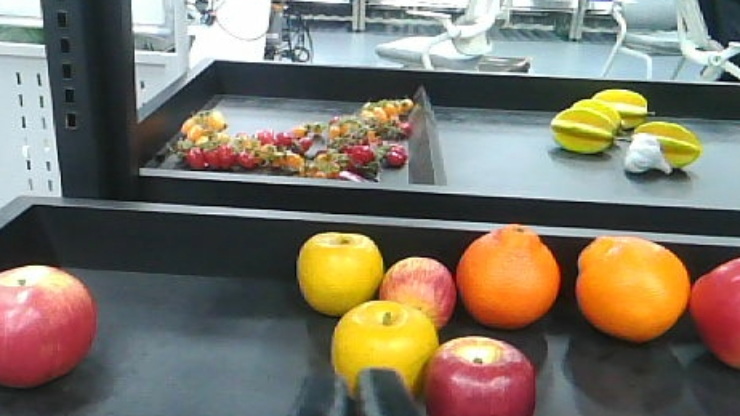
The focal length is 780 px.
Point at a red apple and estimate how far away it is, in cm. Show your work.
Location: (478, 384)
Edges: (425, 395), (535, 395)
Span in pixels = 535 - 425 = 110 px
Actual span ≈ 7.7 cm
Distance = focal length × actual span / span in pixels = 780 × 7.7 / 110 = 54.6 cm
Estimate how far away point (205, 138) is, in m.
1.22
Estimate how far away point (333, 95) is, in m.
1.54
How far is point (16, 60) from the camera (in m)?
1.63
